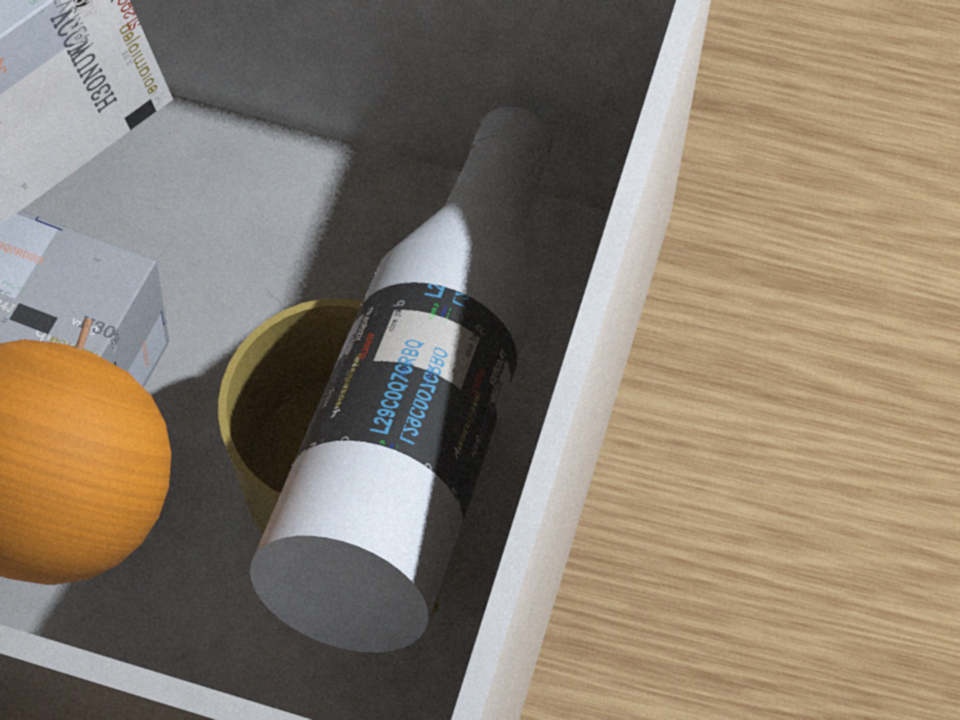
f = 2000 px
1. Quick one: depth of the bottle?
around 65.9cm
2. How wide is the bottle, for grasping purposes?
around 5.8cm
